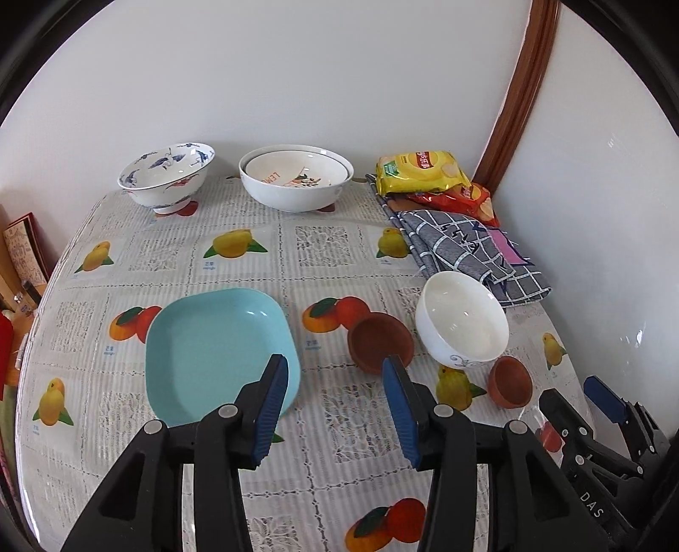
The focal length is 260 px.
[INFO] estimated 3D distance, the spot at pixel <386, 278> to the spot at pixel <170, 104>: 20.6 in
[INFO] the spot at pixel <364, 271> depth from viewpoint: 14.2 in
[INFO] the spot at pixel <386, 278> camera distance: 14.2 in
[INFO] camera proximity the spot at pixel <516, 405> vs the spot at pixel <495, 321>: The spot at pixel <516, 405>
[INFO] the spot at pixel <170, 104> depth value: 12.9 in
